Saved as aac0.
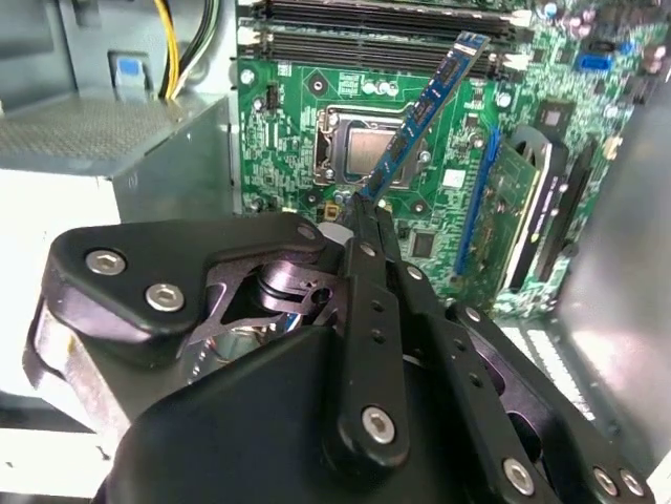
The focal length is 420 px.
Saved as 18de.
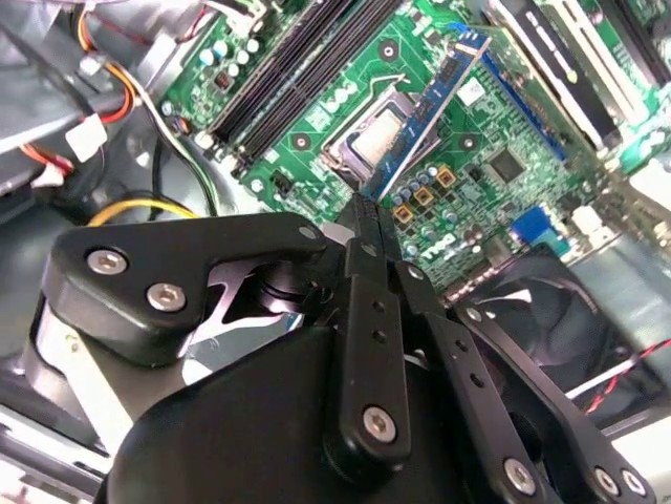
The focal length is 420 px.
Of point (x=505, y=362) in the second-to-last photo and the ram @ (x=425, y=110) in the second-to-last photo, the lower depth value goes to point (x=505, y=362) in the second-to-last photo.
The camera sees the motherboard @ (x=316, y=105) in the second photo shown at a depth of 0.256 metres.
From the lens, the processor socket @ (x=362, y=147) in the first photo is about 0.267 metres away.
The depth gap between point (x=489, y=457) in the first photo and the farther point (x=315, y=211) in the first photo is 0.230 metres.
